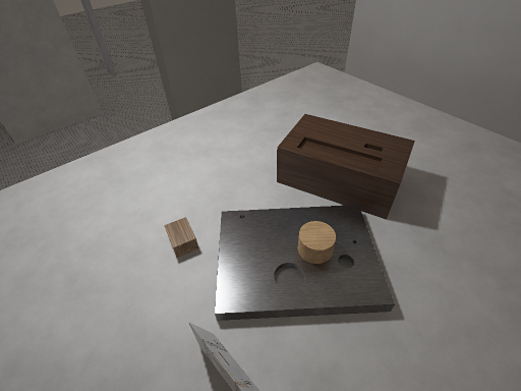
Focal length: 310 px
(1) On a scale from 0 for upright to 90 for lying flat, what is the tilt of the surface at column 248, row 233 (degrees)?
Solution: 90
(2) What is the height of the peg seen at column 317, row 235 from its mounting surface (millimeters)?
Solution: 31
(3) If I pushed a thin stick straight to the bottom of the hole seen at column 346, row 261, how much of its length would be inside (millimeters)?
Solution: 9
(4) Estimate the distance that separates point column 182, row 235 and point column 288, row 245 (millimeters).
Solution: 153
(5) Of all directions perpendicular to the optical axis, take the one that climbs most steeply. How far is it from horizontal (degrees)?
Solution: 45
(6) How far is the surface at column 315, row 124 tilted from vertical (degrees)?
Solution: 90
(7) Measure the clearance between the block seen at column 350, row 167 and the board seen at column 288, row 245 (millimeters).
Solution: 6
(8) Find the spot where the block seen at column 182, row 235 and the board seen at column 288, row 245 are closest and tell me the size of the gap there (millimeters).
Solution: 33
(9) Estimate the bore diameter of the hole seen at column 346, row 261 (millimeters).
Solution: 21
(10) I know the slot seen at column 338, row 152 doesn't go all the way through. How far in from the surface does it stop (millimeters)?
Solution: 7
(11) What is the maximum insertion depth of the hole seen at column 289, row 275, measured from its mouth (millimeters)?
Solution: 8
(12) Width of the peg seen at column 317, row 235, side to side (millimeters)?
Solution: 48
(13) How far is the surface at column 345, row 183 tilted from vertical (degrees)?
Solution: 0
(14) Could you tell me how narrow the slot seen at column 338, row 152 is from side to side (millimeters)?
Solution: 33
